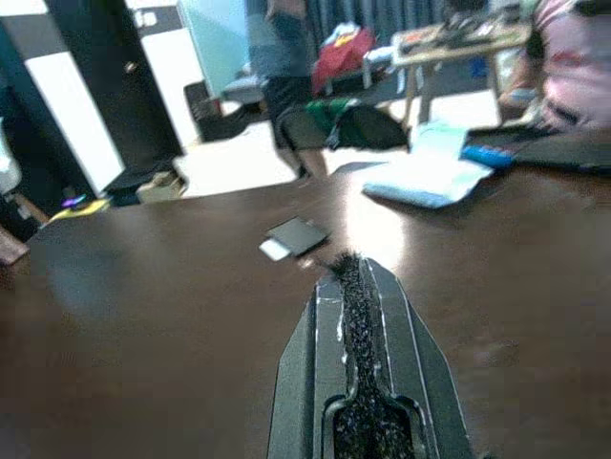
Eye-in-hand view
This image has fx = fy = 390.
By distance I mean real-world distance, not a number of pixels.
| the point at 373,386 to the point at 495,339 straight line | 284 mm |
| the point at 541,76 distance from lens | 930 mm |
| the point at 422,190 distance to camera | 491 mm |
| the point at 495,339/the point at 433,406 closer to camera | The point at 433,406 |
